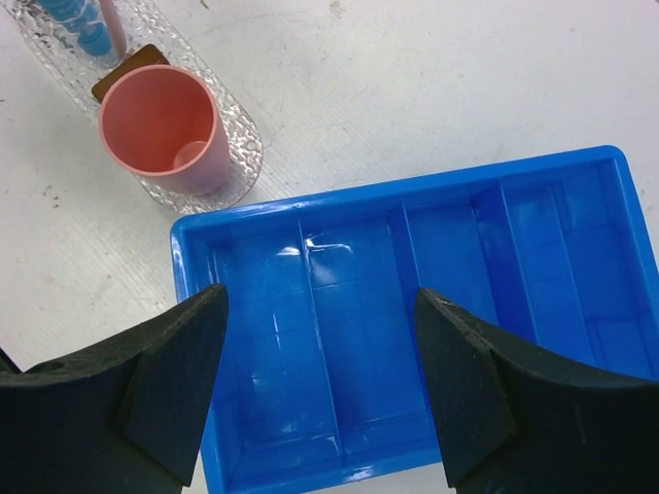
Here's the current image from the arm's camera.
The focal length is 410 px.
Checking the spot at pixel [352, 460] against the spot at pixel [168, 30], the farther from the camera turns out to be the spot at pixel [168, 30].
The distance of the spot at pixel [157, 284] from the spot at pixel [352, 460] is about 22.1 centimeters.
Judging by eye, the spot at pixel [598, 217] is 33.4 centimeters from the camera.
The spot at pixel [607, 110] is at a depth of 40.4 centimeters.
A straight line from the spot at pixel [598, 217] to the spot at pixel [446, 241] would be 12.5 centimeters long.
From where the picture was taken, the spot at pixel [446, 241] is about 37.6 centimeters away.
The camera depth at the spot at pixel [508, 37] is 40.8 centimeters.
The segment joining the spot at pixel [508, 37] and the spot at pixel [168, 30] has a length of 33.9 centimeters.
